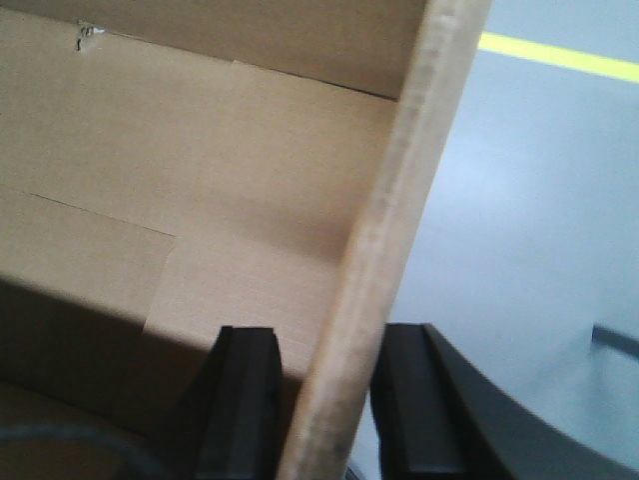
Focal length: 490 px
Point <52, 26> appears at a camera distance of 348 millimetres.
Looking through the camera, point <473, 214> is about 1184 millimetres away.
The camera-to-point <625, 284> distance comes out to 1127 millimetres.
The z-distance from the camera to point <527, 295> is 1147 millimetres.
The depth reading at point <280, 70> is 320 millimetres.
